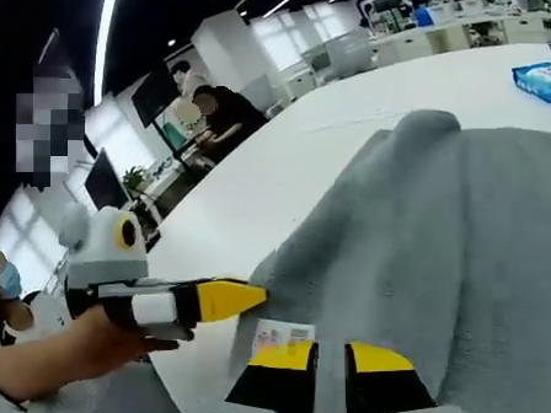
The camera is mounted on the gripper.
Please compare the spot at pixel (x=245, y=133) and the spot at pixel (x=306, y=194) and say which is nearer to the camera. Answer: the spot at pixel (x=306, y=194)
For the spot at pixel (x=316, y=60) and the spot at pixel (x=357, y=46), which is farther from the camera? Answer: the spot at pixel (x=316, y=60)
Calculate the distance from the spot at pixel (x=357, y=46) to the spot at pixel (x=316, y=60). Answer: 0.5 m
